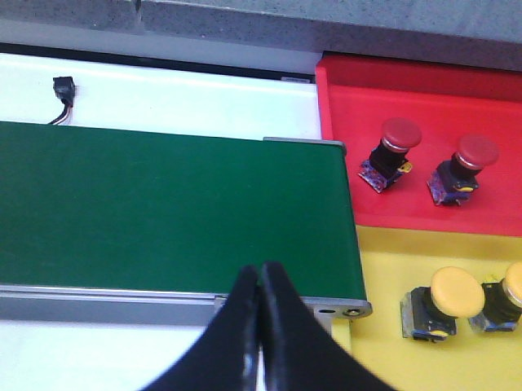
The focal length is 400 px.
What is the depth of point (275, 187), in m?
0.339
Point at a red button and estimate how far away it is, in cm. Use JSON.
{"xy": [401, 132], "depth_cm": 38.2}
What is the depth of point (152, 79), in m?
0.505
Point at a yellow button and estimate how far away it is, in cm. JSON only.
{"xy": [457, 293], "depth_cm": 28.8}
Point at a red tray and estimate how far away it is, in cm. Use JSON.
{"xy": [453, 102], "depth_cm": 53.4}
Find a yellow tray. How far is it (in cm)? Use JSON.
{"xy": [401, 258], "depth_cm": 38.5}
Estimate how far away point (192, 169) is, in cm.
34.0
